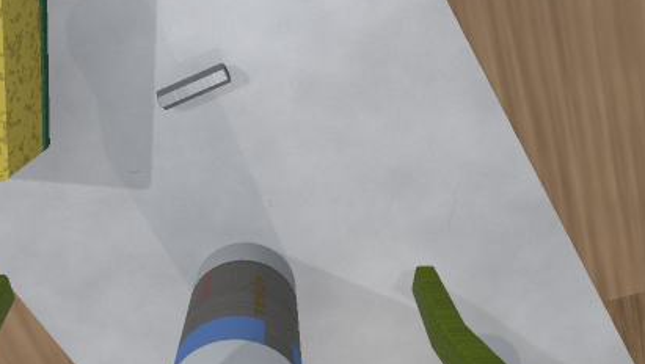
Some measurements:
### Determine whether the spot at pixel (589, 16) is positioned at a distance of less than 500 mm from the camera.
Yes

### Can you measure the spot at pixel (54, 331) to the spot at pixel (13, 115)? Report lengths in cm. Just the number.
11.9

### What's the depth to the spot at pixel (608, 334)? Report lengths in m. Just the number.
0.272

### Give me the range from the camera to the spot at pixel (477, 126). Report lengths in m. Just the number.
0.225

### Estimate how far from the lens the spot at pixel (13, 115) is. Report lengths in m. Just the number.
0.173

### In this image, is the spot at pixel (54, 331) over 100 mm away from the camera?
Yes

